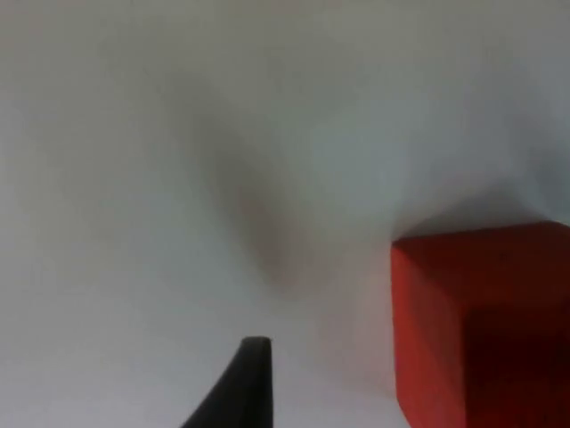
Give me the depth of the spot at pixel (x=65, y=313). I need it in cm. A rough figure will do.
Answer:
15
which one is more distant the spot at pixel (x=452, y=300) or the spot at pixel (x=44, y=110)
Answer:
spot at pixel (x=44, y=110)
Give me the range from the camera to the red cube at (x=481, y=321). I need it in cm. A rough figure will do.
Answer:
10
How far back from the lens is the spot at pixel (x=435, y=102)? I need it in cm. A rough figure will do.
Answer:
15
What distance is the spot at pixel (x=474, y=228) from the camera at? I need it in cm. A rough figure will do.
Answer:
15
